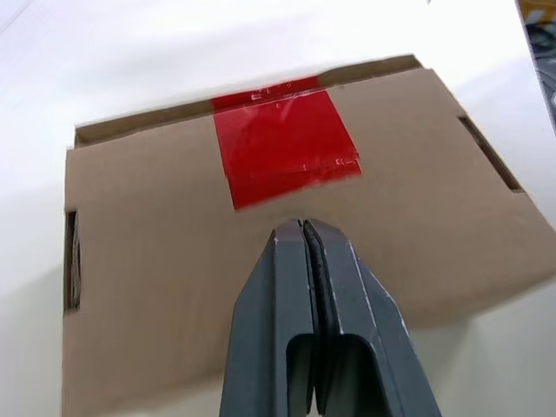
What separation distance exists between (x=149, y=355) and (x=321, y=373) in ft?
0.16

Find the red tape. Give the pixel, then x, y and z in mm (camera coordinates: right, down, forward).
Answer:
(283, 139), at (2, -25, 122)

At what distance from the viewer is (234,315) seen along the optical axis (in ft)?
0.21

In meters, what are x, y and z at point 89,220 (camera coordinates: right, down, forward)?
(-0.061, 0.004, 0.111)

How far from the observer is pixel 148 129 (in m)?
0.13

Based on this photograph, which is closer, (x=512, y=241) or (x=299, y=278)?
(x=299, y=278)

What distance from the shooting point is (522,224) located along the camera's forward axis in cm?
10.3

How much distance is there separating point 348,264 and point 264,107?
80 mm

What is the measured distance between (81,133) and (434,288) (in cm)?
14.1

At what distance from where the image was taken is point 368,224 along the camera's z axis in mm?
106

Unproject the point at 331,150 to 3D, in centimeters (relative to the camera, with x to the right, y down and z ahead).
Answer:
(1.9, -2.0, 11.9)

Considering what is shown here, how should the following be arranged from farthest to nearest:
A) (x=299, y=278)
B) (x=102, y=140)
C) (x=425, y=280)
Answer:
(x=102, y=140), (x=425, y=280), (x=299, y=278)

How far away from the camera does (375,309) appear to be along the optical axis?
0.06m

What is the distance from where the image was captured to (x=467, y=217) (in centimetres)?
10.5

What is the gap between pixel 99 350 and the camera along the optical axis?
90 millimetres

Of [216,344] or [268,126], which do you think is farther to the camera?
[268,126]

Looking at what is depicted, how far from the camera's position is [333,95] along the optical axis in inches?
5.23

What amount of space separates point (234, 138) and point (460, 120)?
0.277 ft
